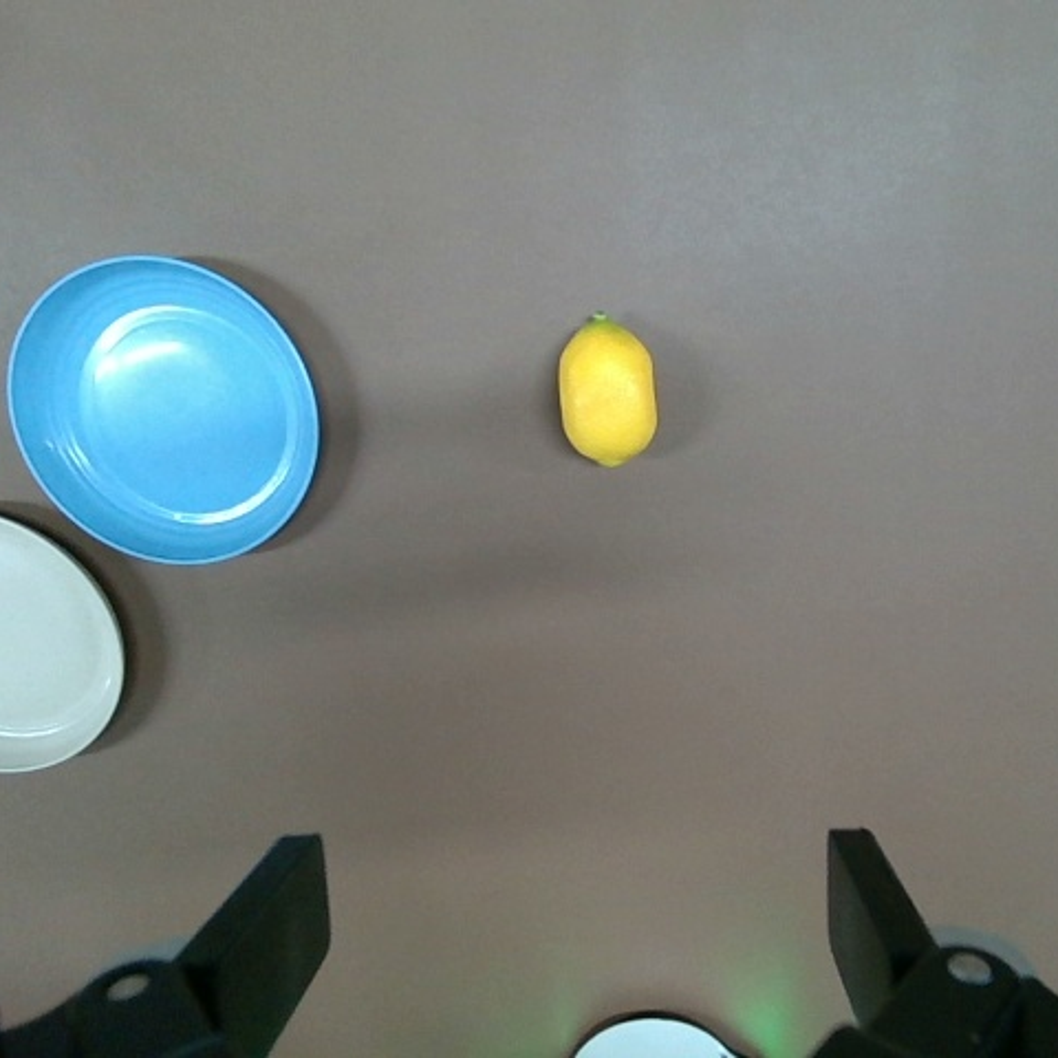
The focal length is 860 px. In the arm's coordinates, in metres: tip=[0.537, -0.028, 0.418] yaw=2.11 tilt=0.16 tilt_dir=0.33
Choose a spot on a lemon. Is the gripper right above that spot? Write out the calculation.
Lemon: pixel (602, 373)
Going straight down, the gripper lands at: (632, 462)
Offset right in the image ≈ -0.017 m
Offset up in the image ≈ 0.056 m
Image right, in the arm's axes = (cos(yaw), sin(yaw)) = (cos(2.11), sin(2.11)) = (-0.513, 0.858)
Image up, in the arm's axes = (-sin(yaw), cos(yaw)) = (-0.858, -0.513)
Move = offset right * image right + offset up * image up = -0.017 * (-0.513, 0.858) + 0.056 * (-0.858, -0.513) = (-0.039, -0.043) m
New position = tip + move = (0.537, -0.028) + (-0.039, -0.043) = (0.498, -0.071) m
Distance to move = sqrt((-0.039)^2 + (-0.043)^2) = 0.058 m
Lined up (within 0.02 m)? 0.058 >= 0.02, so no
